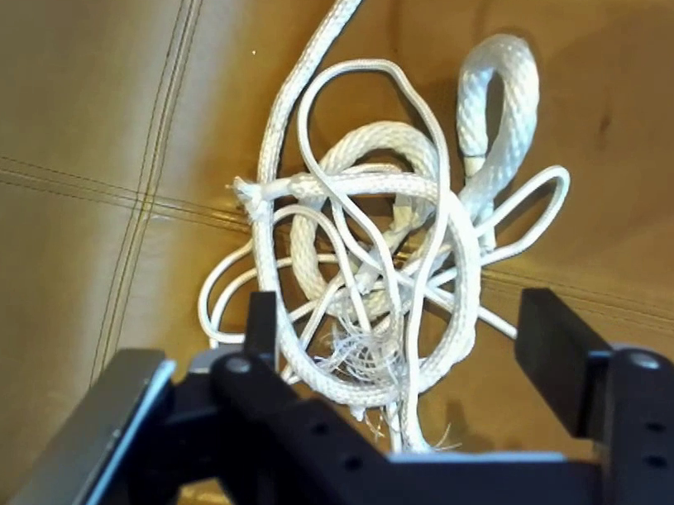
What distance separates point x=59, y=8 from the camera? around 31.1 cm
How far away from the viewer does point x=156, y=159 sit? around 40.5 cm
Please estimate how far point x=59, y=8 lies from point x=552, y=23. around 29.7 cm
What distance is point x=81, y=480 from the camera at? around 8.5 cm
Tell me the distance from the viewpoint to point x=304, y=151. around 40.3 cm
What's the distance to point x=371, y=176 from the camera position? around 39.1 cm
